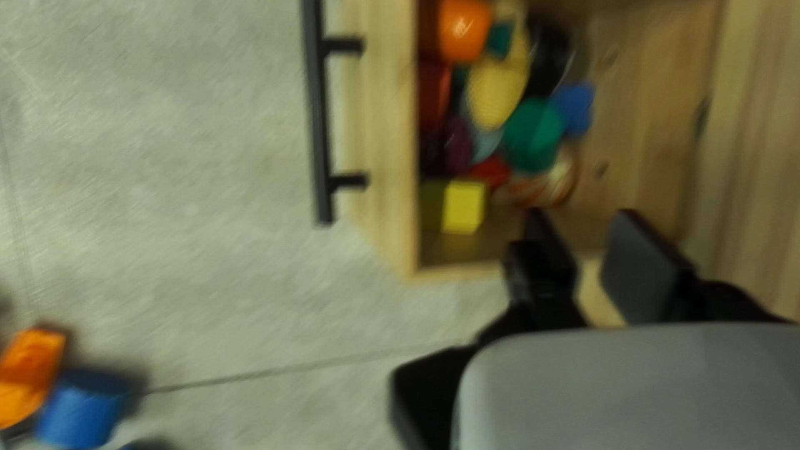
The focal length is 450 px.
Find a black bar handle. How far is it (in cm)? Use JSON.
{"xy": [319, 119], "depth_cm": 24.2}
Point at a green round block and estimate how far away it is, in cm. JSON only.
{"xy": [531, 134], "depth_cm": 29.2}
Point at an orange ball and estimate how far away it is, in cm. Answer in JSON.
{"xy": [462, 28], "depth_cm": 24.2}
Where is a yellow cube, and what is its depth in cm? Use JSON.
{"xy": [462, 205], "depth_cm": 28.1}
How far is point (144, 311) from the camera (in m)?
0.309
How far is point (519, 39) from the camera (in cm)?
26.9
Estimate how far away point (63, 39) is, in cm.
25.8
